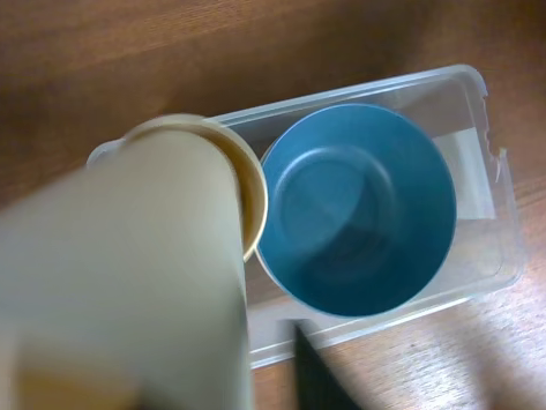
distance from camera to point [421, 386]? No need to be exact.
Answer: About 41 centimetres
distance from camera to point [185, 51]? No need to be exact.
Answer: About 37 centimetres
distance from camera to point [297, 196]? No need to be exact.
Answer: About 36 centimetres
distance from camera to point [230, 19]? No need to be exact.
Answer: About 37 centimetres
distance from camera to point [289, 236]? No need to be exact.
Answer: About 36 centimetres
